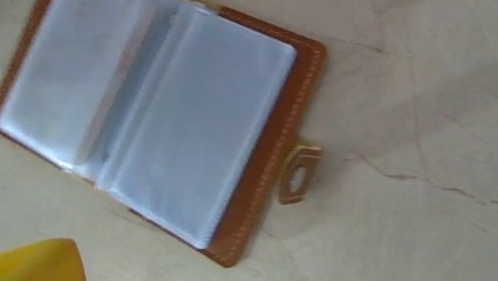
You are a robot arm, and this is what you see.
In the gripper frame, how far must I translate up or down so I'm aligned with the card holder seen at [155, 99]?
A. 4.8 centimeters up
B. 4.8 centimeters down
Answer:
B
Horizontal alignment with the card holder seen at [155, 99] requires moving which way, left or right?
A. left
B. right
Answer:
A
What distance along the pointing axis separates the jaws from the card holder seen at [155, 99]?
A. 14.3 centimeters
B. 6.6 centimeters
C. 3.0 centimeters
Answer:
A
